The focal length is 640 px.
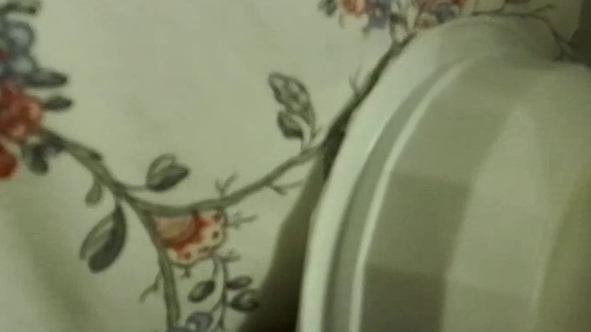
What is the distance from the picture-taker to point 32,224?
0.097 metres

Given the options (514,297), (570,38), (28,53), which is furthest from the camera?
(570,38)

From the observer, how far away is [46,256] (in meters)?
0.098

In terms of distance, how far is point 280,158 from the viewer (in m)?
0.119

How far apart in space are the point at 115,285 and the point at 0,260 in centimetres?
1.7

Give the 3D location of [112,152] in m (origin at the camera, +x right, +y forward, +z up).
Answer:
(-0.027, 0.102, 0.002)

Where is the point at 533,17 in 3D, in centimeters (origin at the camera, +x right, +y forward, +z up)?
(6.1, 16.0, 3.8)

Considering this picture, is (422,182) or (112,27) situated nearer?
(112,27)

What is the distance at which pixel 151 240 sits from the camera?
0.107 m

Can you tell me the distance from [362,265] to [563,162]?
0.045 meters

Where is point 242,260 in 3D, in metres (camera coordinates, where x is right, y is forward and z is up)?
(-0.009, 0.117, -0.017)

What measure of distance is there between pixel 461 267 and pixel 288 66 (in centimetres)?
4.9

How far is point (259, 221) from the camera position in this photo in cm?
11.8

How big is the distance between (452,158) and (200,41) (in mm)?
52

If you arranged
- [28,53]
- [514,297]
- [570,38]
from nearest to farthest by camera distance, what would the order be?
[28,53], [514,297], [570,38]

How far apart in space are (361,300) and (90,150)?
0.058 metres

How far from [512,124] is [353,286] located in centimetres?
4.5

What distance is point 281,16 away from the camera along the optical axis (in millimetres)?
117

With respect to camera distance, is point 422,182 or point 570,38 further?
point 570,38

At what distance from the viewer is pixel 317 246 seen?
4.88 inches

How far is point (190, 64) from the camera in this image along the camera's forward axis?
0.108 m

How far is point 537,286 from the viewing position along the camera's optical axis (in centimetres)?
11.4

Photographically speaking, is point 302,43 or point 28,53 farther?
point 302,43
